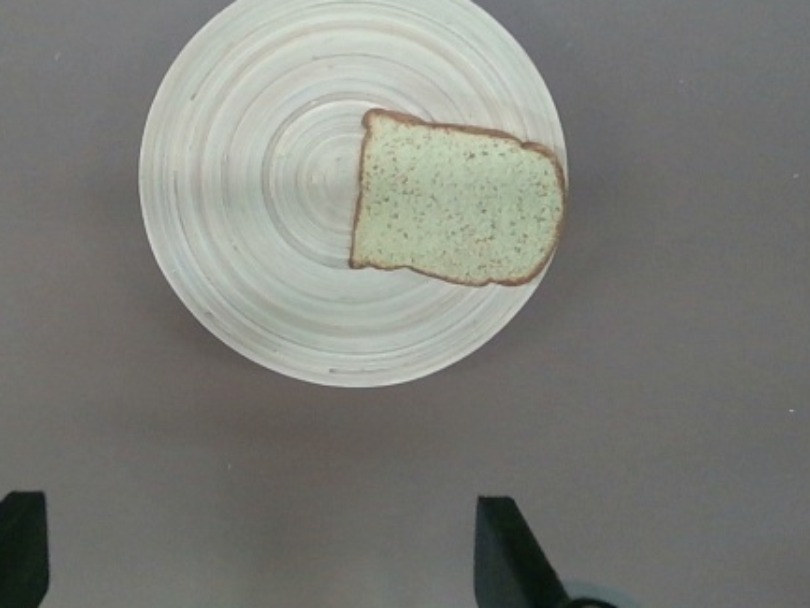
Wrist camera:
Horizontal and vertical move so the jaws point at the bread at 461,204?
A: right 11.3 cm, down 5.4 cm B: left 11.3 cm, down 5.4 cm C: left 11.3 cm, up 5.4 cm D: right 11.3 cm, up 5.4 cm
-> D: right 11.3 cm, up 5.4 cm
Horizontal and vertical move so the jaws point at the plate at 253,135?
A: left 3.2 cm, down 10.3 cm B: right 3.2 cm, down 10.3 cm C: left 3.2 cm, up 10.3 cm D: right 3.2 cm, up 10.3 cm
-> C: left 3.2 cm, up 10.3 cm
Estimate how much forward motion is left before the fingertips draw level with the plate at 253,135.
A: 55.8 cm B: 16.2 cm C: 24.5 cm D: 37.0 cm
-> D: 37.0 cm
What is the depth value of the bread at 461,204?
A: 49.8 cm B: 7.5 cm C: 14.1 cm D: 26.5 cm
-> A: 49.8 cm
